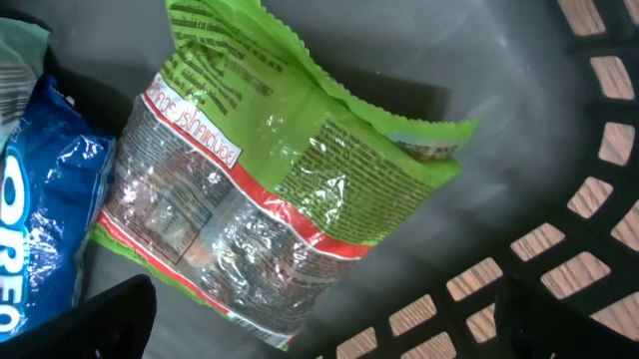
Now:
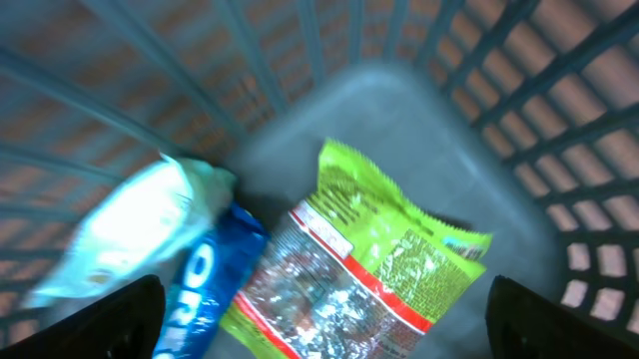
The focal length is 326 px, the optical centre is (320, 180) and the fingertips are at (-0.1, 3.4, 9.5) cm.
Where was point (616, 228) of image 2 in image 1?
out of view
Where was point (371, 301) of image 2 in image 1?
[277, 229]
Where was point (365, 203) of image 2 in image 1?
[246, 76]
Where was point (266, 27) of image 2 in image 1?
out of view
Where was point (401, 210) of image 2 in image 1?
[316, 85]
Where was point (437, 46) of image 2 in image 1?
out of view
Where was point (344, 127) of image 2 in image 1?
out of view
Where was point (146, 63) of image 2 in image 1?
out of view
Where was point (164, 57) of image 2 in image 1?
out of view
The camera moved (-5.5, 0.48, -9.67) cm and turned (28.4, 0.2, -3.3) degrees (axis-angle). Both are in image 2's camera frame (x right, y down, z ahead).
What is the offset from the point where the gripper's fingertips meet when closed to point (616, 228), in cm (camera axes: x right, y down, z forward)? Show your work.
Same point in image 1: out of view, so can't triangulate
Depth by eye ≈ 17.9 cm
Right of the camera ≈ 16.5 cm
Down from the camera ≈ 2.7 cm
Offset = (right, down, depth) − fingertips = (16.5, 2.7, 17.9) − (-0.1, 3.4, 9.5) = (16.6, -0.7, 8.4) cm
Would closing now pinch that exact spot? no
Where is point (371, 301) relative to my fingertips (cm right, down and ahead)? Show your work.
Same point in image 1: (277, 229)
Lens distortion: small
Without the rotation = (277, 229) rotated by (-28.4, -0.2, 3.3) degrees = (257, 422)
Shift in y = 422 − 301 = 121 px
Pixels from centre = 422 − 180 = 242 px
Depth = (focal length × move down − pixels from centre × move ahead) ÷ shift = (326 × 0.48 − 242 × (-9.67)) ÷ 121 = (156.48 − (-2340.14)) ÷ 121 = 2496.62 ÷ 121 = 20.6 cm
Right of the camera = (x − centre x) × depth ÷ focal length = (371 − 320) × 20.6 ÷ 326 = 3.2 cm
Down from the camera = (y − centre y) × depth ÷ focal length = (301 − 180) × 20.6 ÷ 326 = 7.6 cm
Offset = (right, down, depth) − fingertips = (3.2, 7.6, 20.6) − (-0.1, 3.4, 9.5) = (3.3, 4.2, 11.1) cm
Would closing now pinch that exact spot? no
